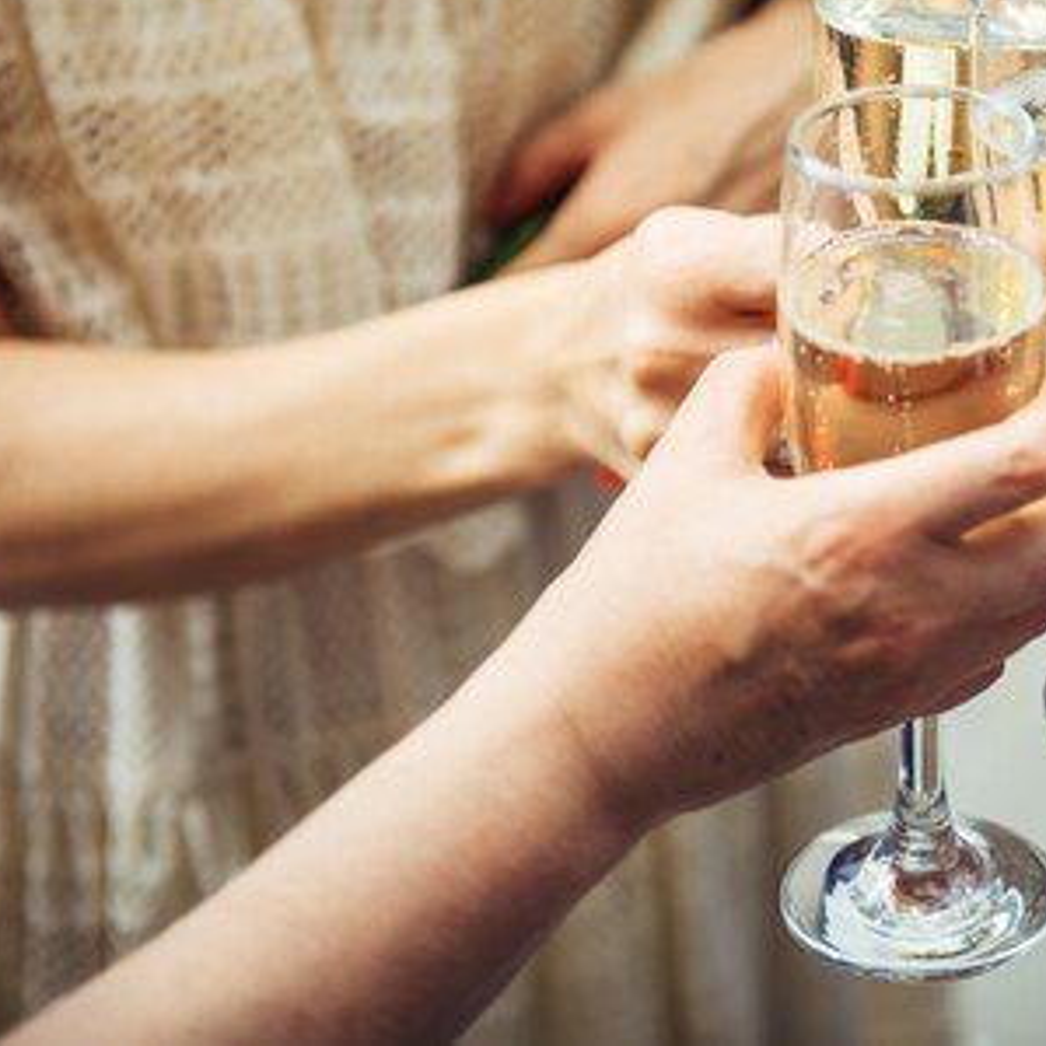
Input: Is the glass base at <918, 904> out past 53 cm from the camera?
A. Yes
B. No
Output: A. Yes
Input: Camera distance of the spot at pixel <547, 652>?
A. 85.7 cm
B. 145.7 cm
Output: A. 85.7 cm
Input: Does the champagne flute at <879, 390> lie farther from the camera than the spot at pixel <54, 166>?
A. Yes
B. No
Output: B. No
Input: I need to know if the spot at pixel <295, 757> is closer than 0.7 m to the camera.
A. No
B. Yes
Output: A. No
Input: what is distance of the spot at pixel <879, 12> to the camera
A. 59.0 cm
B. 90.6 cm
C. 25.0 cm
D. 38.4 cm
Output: B. 90.6 cm
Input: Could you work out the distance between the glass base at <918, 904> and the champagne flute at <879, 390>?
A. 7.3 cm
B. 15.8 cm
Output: B. 15.8 cm
